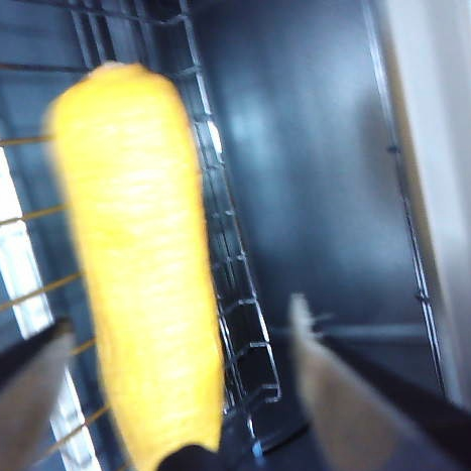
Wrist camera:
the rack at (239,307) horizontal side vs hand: right
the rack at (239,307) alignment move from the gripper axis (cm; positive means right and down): (3.5, 7.4)
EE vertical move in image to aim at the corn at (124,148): up
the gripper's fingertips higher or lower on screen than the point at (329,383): higher
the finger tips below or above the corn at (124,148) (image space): below
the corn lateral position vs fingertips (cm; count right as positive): -1.6
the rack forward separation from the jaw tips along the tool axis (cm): 14.2
